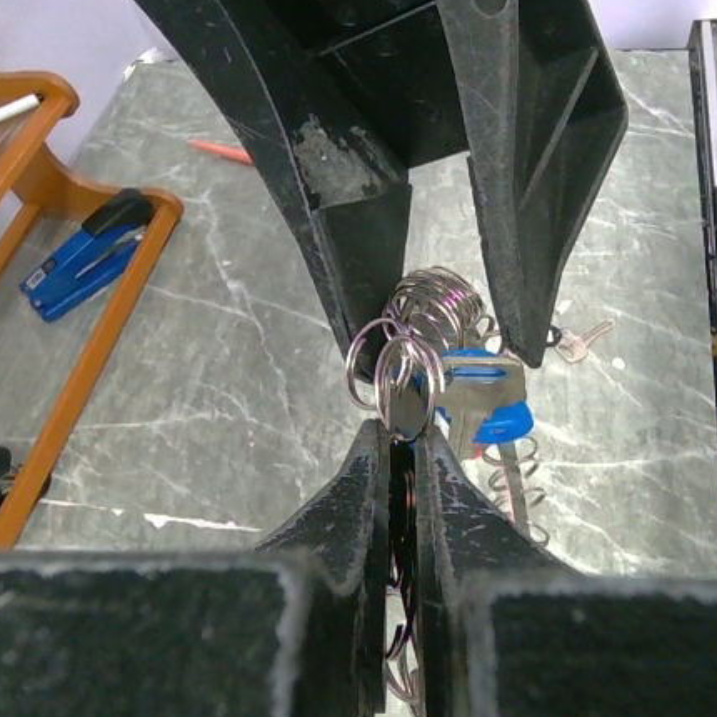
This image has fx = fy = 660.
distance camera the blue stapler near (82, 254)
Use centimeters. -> The depth is 62.4cm.
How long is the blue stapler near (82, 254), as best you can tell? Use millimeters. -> Looks like 151mm.
